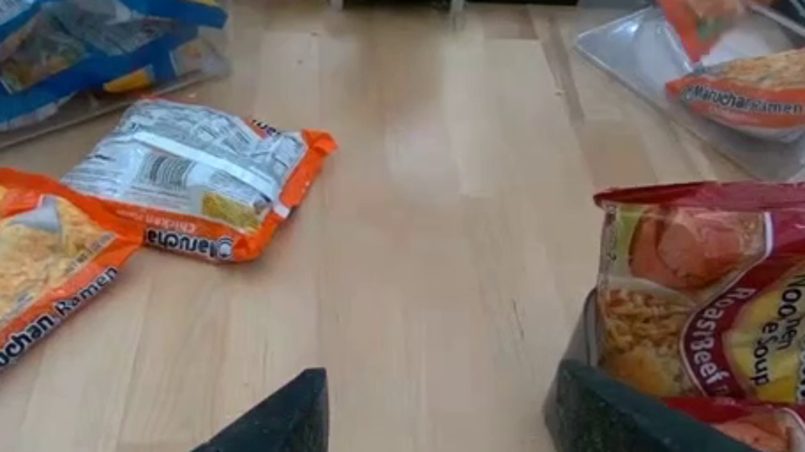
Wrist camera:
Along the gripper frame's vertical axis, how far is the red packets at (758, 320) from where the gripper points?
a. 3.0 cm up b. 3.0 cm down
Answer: b.
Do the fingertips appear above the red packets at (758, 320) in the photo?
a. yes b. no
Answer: b.
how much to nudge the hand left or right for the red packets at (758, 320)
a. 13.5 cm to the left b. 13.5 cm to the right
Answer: b.
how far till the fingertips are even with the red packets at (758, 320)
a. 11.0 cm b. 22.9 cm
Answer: a.
